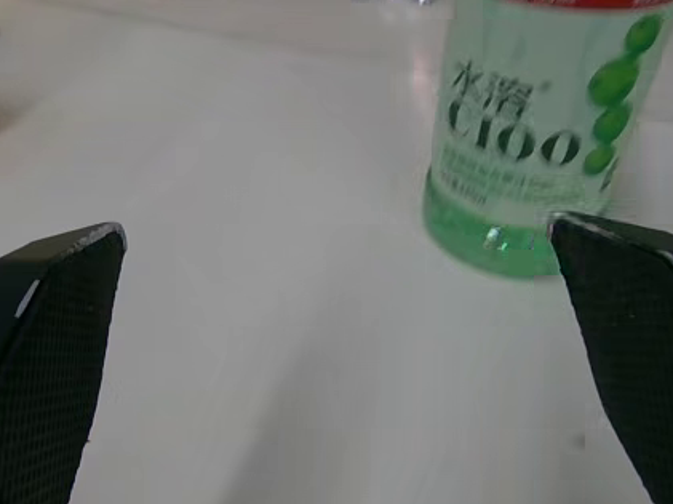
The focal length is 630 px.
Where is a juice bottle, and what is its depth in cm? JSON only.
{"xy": [549, 87], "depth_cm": 17.3}
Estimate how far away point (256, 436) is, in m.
0.17
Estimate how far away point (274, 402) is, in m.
0.17
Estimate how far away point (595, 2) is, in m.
0.16
